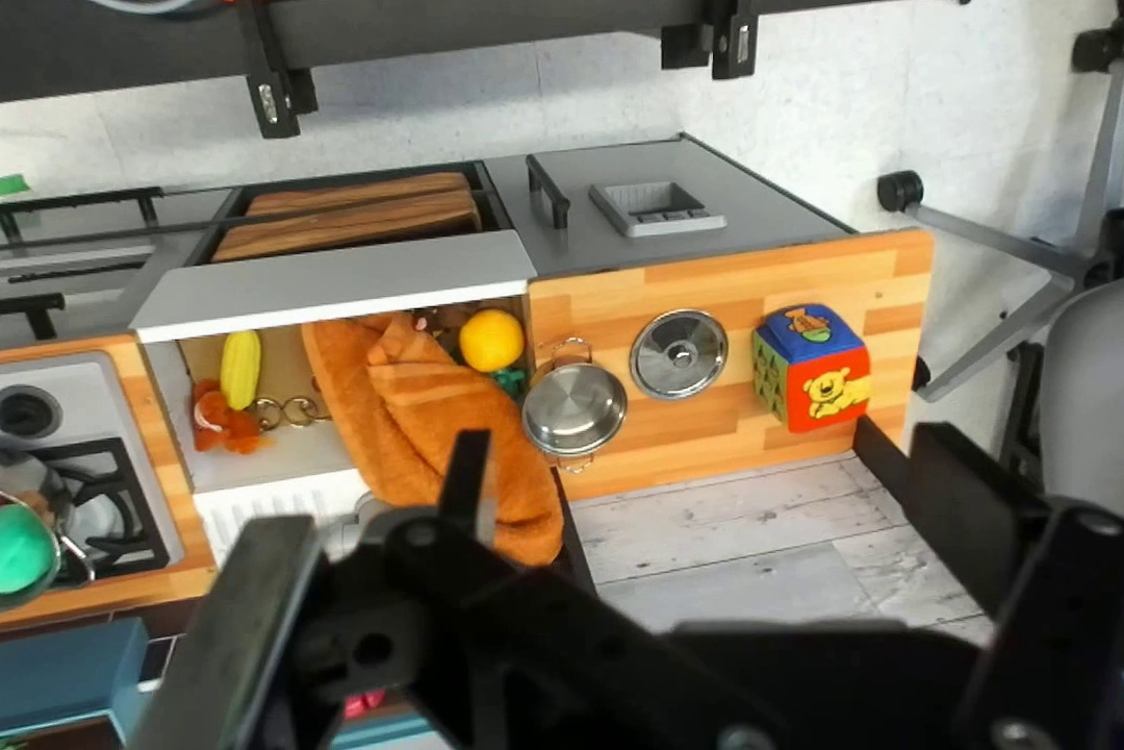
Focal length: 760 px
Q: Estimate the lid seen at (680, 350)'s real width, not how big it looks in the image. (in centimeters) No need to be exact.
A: 9
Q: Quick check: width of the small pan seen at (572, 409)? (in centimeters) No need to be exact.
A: 9
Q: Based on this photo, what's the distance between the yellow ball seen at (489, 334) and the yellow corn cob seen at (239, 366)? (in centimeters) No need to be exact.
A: 22
